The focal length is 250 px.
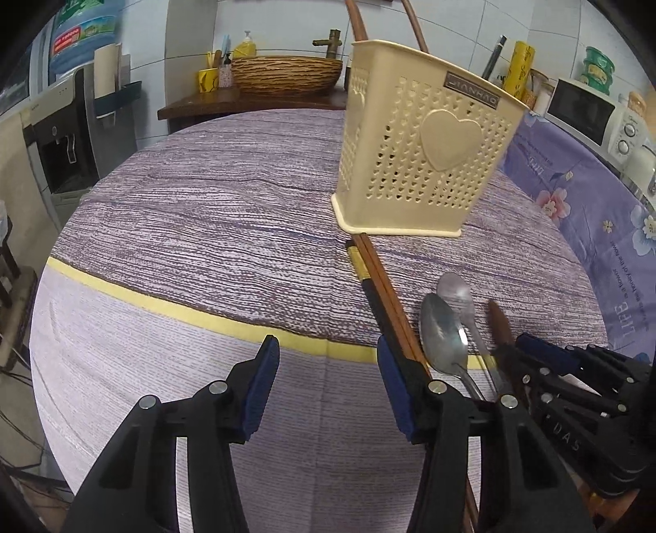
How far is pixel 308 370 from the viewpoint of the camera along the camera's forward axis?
130mm

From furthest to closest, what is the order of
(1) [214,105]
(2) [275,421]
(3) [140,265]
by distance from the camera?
(1) [214,105]
(3) [140,265]
(2) [275,421]

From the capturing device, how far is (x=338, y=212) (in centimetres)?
21.9

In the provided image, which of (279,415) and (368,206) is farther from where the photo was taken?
(368,206)

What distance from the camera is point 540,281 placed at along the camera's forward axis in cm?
21.4

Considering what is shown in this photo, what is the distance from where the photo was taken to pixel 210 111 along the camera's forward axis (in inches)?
22.63

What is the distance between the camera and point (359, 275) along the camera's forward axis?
0.580 ft

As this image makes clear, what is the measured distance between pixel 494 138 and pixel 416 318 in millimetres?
156

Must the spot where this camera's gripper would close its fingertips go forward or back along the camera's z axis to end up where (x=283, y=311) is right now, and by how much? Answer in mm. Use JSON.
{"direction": "forward", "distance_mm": 21}

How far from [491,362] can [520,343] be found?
0.031 m

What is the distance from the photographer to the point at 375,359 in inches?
5.49

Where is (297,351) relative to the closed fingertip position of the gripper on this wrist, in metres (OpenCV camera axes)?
(-0.017, 0.008, 0.006)

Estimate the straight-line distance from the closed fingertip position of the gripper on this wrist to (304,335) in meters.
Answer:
0.020

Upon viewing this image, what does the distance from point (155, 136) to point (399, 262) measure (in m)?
0.967

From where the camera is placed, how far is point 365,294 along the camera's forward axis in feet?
0.556

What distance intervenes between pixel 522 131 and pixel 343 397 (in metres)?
1.073

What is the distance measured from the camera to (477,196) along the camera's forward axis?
0.197 metres

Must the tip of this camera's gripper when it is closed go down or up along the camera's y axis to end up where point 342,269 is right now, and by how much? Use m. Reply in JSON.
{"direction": "up", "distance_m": 0.039}

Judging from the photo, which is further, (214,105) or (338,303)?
(214,105)

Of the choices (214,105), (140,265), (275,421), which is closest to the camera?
(275,421)

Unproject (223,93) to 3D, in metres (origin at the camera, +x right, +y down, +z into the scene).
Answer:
(-0.378, -0.649, 0.667)

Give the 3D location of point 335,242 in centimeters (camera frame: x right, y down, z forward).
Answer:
(0.5, -2.6, 19.8)

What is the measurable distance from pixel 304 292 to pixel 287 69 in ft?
2.310

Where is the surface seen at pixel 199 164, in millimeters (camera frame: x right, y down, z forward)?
(-163, -140, 266)

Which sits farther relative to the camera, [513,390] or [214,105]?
[214,105]

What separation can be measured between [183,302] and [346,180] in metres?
0.153

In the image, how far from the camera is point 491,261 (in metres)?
0.219
